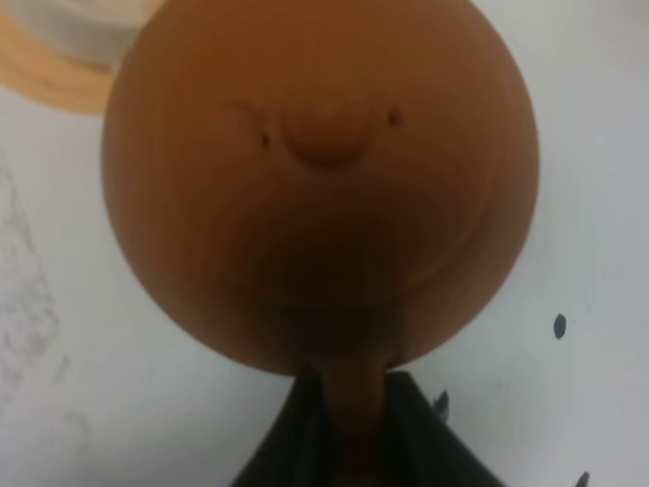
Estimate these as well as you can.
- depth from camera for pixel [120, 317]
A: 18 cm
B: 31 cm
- A: 18 cm
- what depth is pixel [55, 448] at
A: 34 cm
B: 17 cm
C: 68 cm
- B: 17 cm
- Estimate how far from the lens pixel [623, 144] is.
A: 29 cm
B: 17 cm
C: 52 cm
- A: 29 cm
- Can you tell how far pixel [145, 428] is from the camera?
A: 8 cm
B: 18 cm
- B: 18 cm
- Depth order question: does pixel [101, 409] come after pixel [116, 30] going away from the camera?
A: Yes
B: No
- A: Yes
